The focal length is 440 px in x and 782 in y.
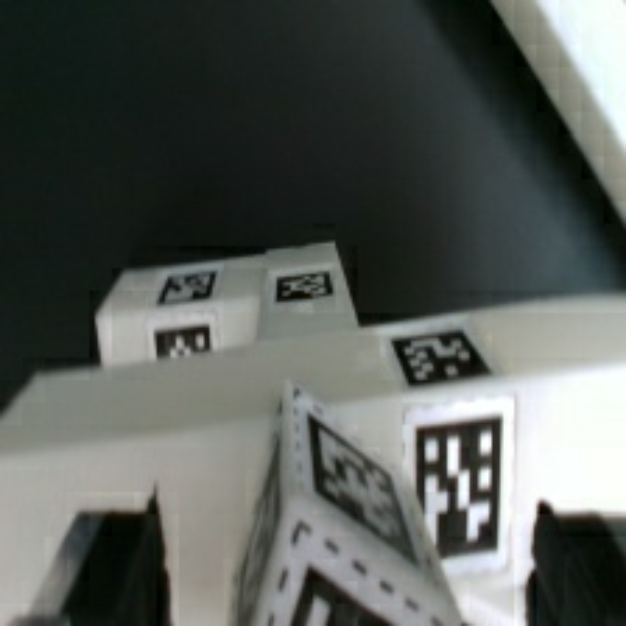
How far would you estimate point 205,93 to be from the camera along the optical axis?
0.588 feet

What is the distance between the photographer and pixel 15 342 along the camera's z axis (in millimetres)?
190

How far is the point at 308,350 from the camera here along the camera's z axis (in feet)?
0.38

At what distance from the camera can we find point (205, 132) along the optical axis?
0.18 metres

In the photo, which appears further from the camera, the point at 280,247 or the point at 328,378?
the point at 280,247

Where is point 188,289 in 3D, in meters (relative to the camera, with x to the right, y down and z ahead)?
(-0.050, -0.004, 0.170)

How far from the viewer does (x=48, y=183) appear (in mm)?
181

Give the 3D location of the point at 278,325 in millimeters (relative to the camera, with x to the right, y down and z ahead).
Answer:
(-12, 3, 133)

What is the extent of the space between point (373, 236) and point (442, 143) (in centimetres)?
3.7

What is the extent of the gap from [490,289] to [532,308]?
0.07 metres

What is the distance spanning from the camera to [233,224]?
18.8 centimetres

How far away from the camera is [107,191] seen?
0.599ft

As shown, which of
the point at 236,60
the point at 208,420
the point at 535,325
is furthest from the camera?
the point at 236,60

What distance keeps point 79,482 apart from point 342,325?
70mm

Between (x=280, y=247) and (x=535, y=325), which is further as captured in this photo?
(x=280, y=247)

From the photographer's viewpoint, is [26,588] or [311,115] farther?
[311,115]

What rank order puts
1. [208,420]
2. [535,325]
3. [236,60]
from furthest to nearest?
[236,60] → [535,325] → [208,420]

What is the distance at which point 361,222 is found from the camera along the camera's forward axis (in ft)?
0.63

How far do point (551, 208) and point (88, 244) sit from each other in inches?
7.88

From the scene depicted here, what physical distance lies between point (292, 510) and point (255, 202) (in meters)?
0.13

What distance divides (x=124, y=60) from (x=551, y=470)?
0.551 ft

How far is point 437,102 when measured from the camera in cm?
18.6

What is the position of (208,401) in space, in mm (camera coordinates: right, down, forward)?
(-25, 12, 101)
